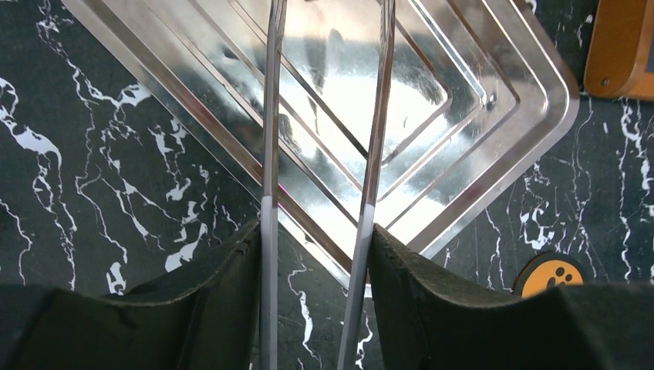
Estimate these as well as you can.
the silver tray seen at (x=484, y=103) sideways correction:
Right: 5in.
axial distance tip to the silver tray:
6in.
